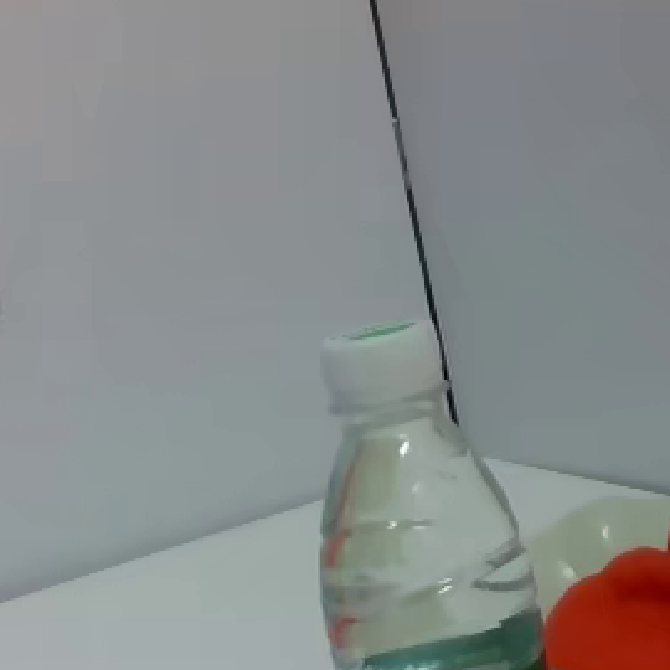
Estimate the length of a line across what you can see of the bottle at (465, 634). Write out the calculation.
Real span ≈ 5.7 cm
Edge pixels: (335, 659), (540, 621)
Apparent span = sqrt((540 - 335)^2 + (659 - 621)^2) = 208 px
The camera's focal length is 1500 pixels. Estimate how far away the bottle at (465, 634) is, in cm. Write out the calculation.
Distance from the camera = focal length * real span / apparent span = 1500 * 5.7 / 208 = 41.1 cm
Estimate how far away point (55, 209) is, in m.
0.884
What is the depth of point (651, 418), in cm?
83.2
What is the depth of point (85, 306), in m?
0.901
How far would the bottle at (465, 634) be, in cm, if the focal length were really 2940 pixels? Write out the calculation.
Distance from the camera = focal length * real span / apparent span = 2940 * 5.7 / 208 = 80.6 cm
